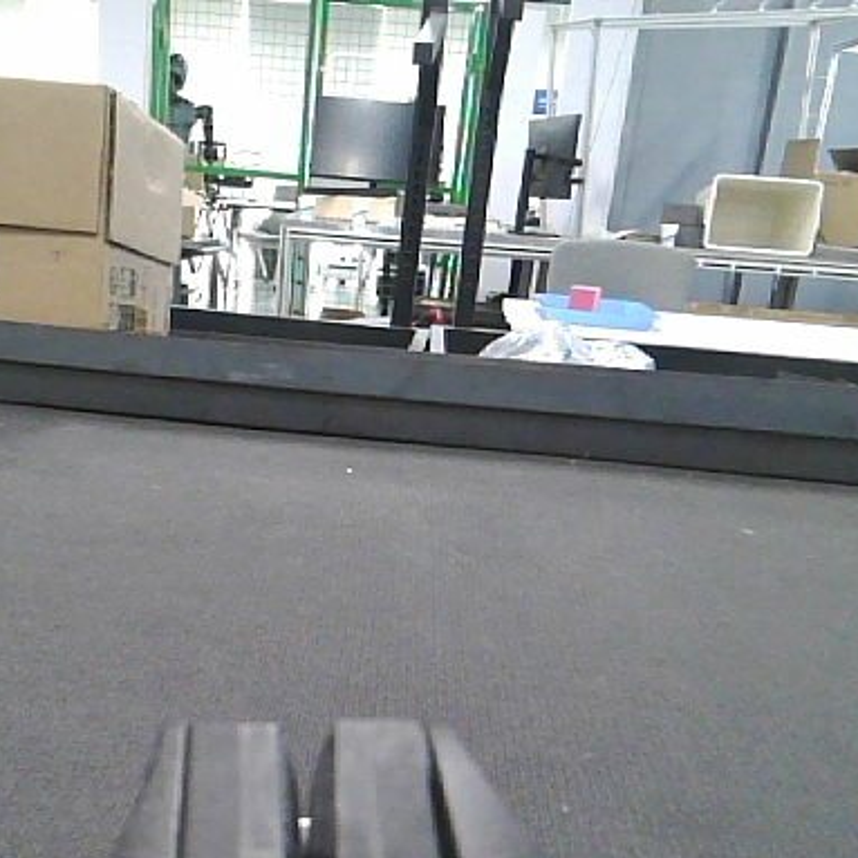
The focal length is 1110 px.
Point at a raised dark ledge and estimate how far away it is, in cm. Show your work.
Position in the image: (487, 413)
Edges: (300, 434), (308, 347)
Apparent span = sqrt((308 - 300)^2 + (434 - 347)^2) = 87 px
Real span: about 7.8 cm
Distance from the camera = focal length * real span / apparent span = 1110 * 7.8 / 87 = 99.5 cm
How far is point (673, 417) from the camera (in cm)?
94.7
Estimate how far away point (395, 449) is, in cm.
96.1
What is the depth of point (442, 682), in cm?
54.1
